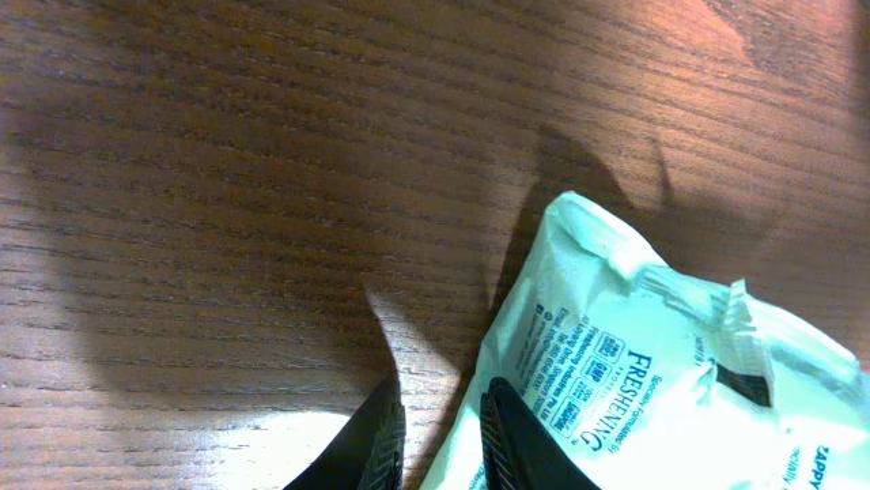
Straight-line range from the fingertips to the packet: 5.0 centimetres.
